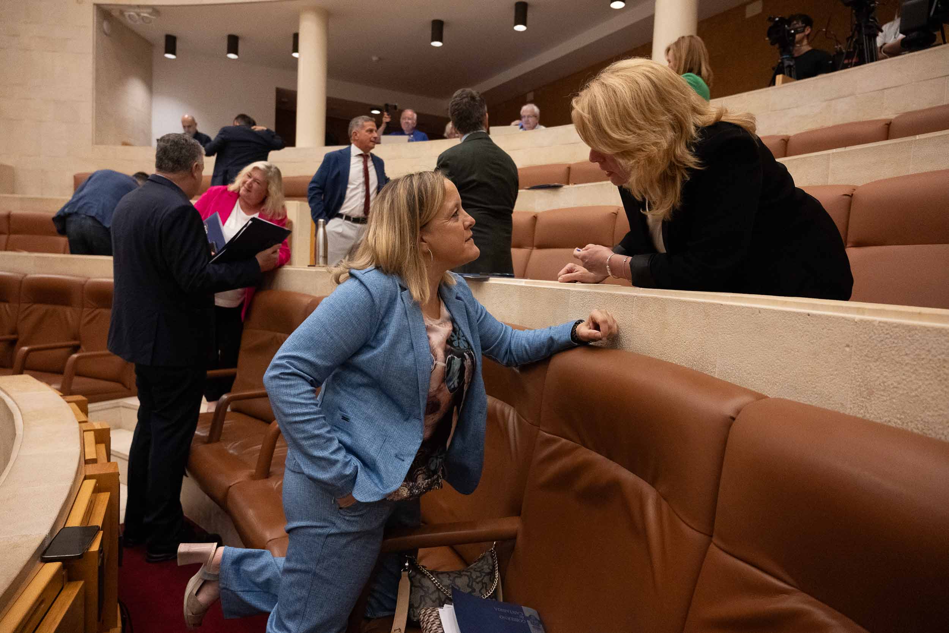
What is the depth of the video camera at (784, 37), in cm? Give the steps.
Edge pixels: (767, 30), (806, 30)
Physical size ~ 29.1 cm
Size in the image = 806 - 767 = 39 px
Focal length ~ 610 px
Depth = focal length * physical size / size in the image = 610 * 29.1 / 39 = 455.2 cm
